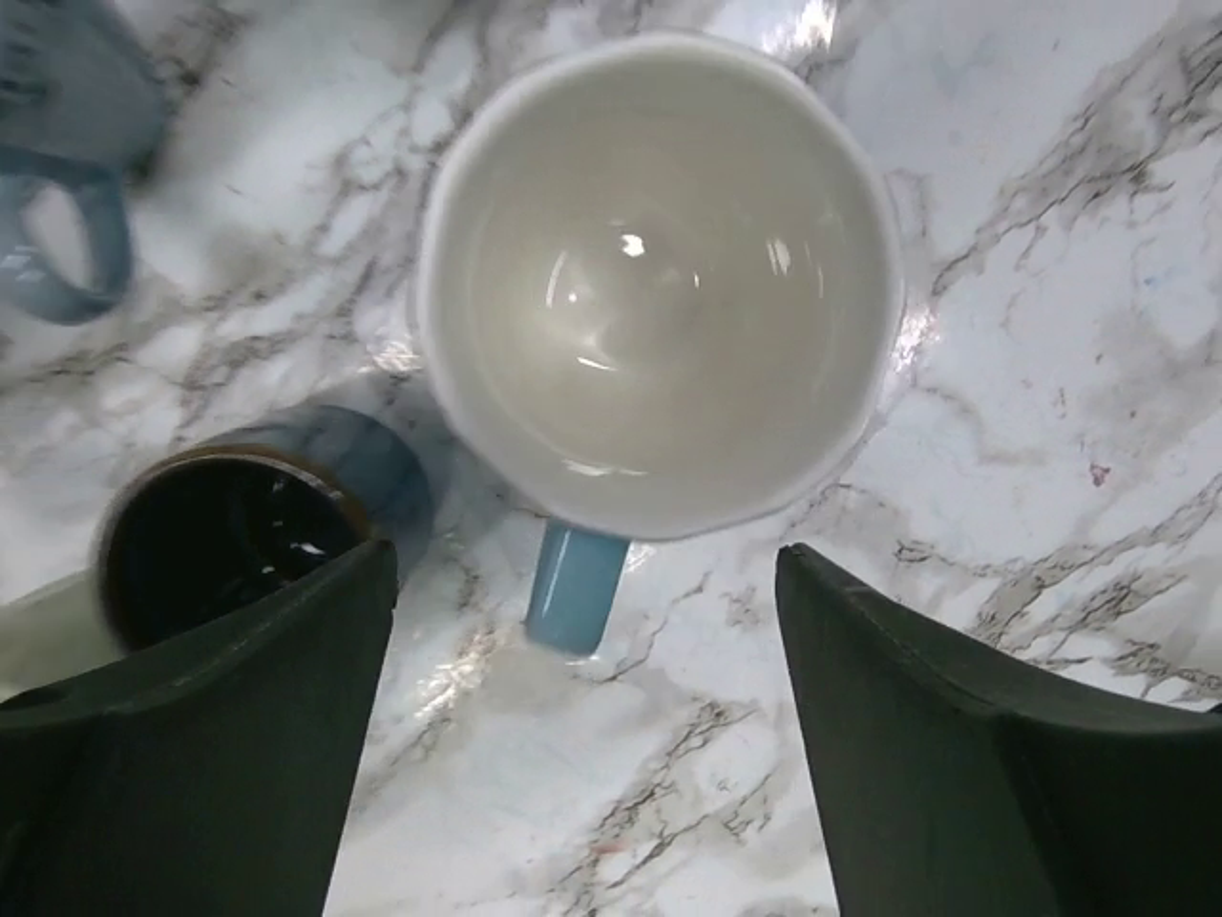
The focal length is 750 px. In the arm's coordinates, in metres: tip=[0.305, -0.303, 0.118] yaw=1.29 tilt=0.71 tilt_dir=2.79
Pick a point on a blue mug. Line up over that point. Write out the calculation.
Blue mug: pixel (83, 100)
Spot straight below the gripper: (579, 474)
Offset right in the image ≈ -0.110 m
Offset up in the image ≈ 0.096 m
Image right, in the arm's axes = (cos(yaw), sin(yaw)) = (cos(1.29), sin(1.29)) = (0.277, 0.961)
Image up, in the arm's axes = (-sin(yaw), cos(yaw)) = (-0.961, 0.277)
Move = offset right × image right + offset up × image up = -0.110 × (0.277, 0.961) + 0.096 × (-0.961, 0.277) = (-0.123, -0.079) m
Target = tip + move = (0.305, -0.303) + (-0.123, -0.079) = (0.182, -0.382) m
Distance to move = √((-0.123)² + (-0.079)²) = 0.146 m
Lined up before moving (within 0.02 m)? 0.146 ≥ 0.02, so no
